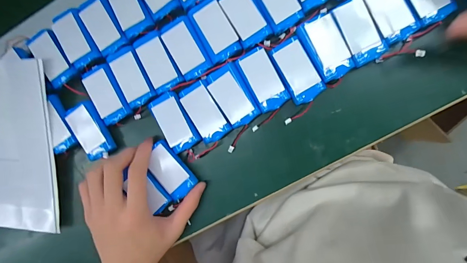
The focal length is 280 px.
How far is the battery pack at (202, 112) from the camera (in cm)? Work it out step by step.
Endpoints: (189, 87), (220, 138)
Real size ≈ 6.9 cm
Size in pixels = √((220 − 189)² + (138 − 87)²) = 60 px
Distance = focal length × real size ÷ size in pixels = 280 × 6.9 ÷ 60 = 32.2 cm
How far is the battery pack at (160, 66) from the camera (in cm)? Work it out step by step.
Endpoints: (143, 37), (170, 88)
Real size ≈ 6.6 cm
Size in pixels = √((170 − 143)² + (88 − 37)²) = 58 px
Distance = focal length × real size ÷ size in pixels = 280 × 6.6 ÷ 58 = 31.9 cm
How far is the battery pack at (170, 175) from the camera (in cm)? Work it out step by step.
Endpoints: (153, 145), (190, 190)
Real size ≈ 6.7 cm
Size in pixels = √((190 − 153)² + (190 − 145)²) = 58 px
Distance = focal length × real size ÷ size in pixels = 280 × 6.7 ÷ 58 = 32.3 cm
